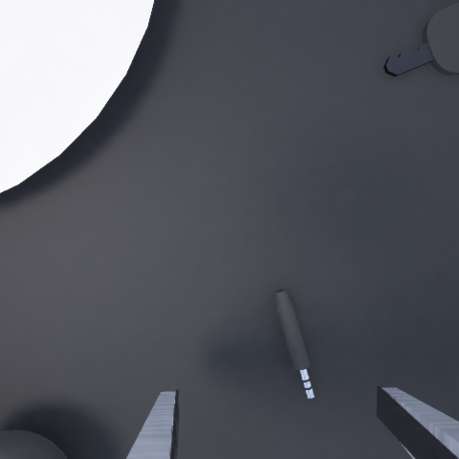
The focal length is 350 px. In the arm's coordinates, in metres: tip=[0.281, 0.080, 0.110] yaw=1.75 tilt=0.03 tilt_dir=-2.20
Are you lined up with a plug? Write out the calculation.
Plug: at (294, 338)
Spot straight below the gripper: (258, 359)
Error right in the image ≈ 0.013 m
Error up in the image ≈ 0.011 m
Image right, in the arm's axes = (cos(yaw), sin(yaw)) = (cos(1.75), sin(1.75)) = (-0.178, 0.984)
Image up, in the arm's axes = (-sin(yaw), cos(yaw)) = (-0.984, -0.178)
Move = error right × image right + error up × image up = 0.013 × (-0.178, 0.984) + 0.011 × (-0.984, -0.178) = (-0.013, 0.011) m
New position = tip + move = (0.281, 0.080) + (-0.013, 0.011) = (0.268, 0.091) m
Length of the move = √((-0.013)² + 0.011²) = 0.017 m
Lined up (within 0.02 m)? 0.017 < 0.02, so yes
